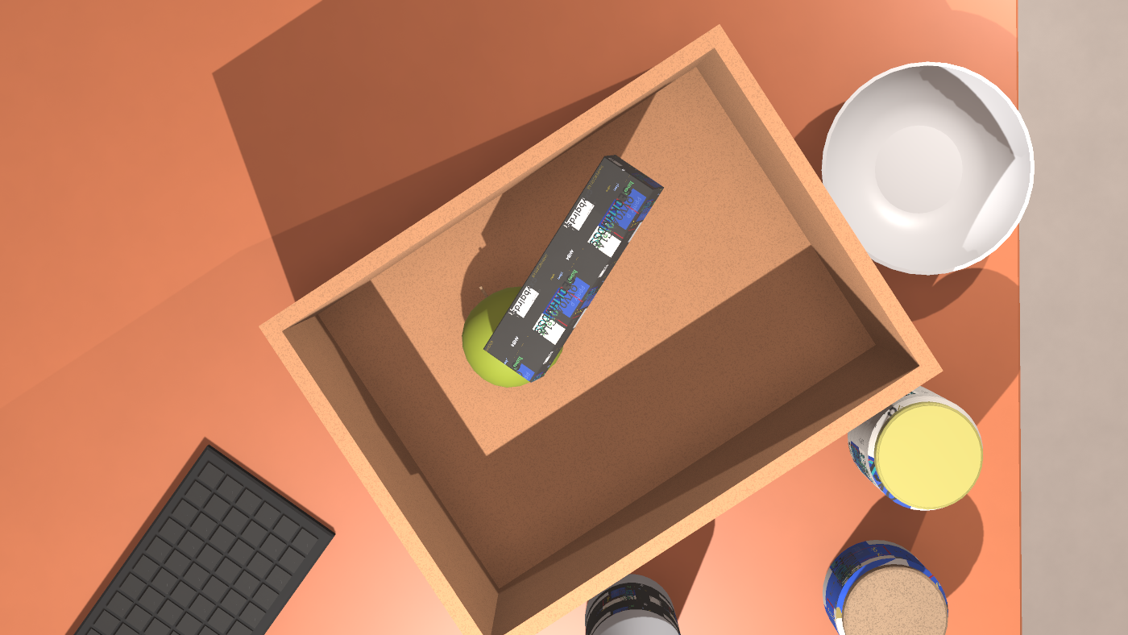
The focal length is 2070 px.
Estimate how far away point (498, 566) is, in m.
1.736
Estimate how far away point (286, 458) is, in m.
1.734
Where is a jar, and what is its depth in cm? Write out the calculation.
Pixel: (919, 450)
Edge pixels: (874, 484), (972, 421)
Size in the image = √((972 − 874)² + (484 − 421)²) = 117 px
Physical size ≈ 9.0 cm
Depth = focal length × physical size / size in the image = 2070 × 9.0 / 117 = 159.2 cm
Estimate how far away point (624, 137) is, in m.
1.715
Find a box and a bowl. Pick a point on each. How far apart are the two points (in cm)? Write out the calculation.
Box: at (573, 267), depth ≈ 158.1 cm
Bowl: at (929, 167), depth ≈ 171.5 cm
Gap across the image ≈ 30.8 cm
Depth gap = 171.5 − 158.1 = 13.4 cm
Straight-line distance = √(gap across the image² + depth gap²) = √(30.8² + 13.4²) = 33.6 cm
